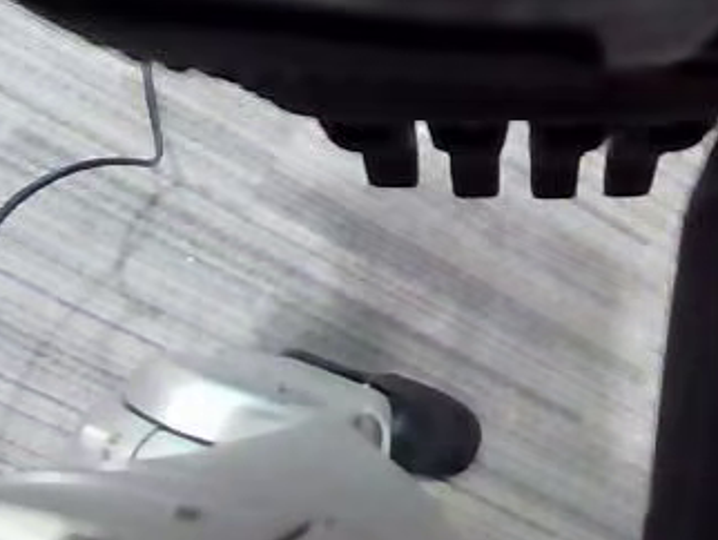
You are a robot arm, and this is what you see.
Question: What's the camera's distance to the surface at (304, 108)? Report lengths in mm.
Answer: 86 mm, roughly.

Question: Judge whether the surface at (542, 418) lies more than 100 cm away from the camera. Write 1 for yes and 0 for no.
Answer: 0

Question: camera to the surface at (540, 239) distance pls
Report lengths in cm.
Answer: Estimated at 65.9 cm.

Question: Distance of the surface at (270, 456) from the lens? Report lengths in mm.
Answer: Roughly 184 mm.

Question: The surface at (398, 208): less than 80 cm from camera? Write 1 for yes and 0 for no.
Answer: 1

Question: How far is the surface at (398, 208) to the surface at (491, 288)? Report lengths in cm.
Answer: About 11.9 cm apart.

